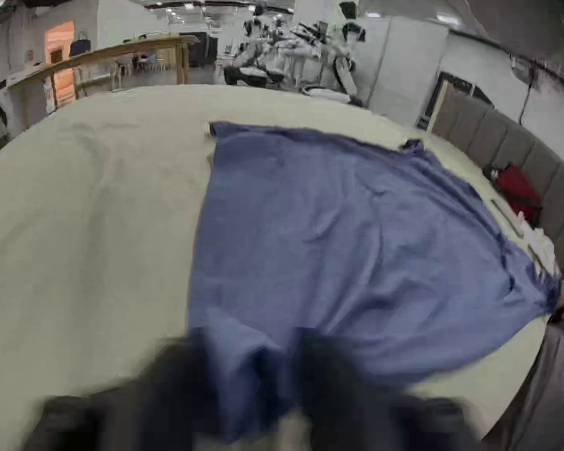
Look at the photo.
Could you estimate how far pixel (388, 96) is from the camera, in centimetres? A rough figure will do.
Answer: 262 centimetres.
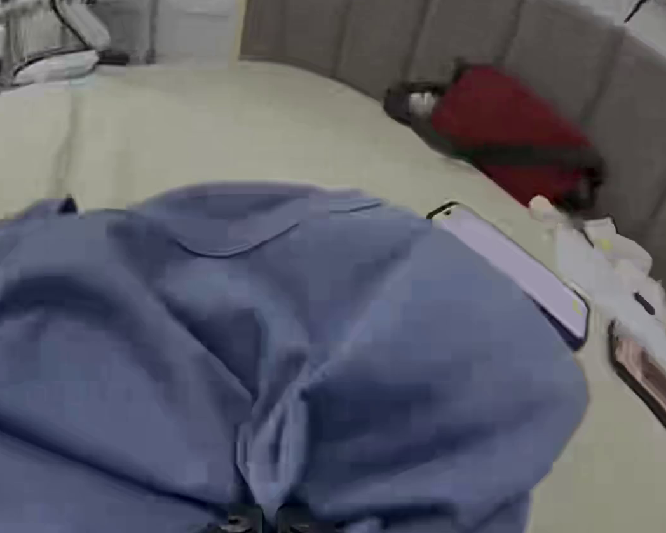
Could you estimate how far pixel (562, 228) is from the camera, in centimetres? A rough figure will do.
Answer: 42 centimetres.
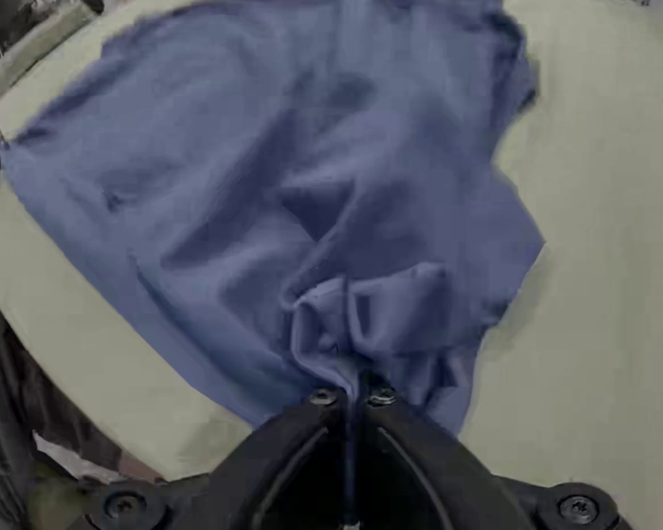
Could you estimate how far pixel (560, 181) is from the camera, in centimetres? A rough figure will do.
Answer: 16 centimetres.
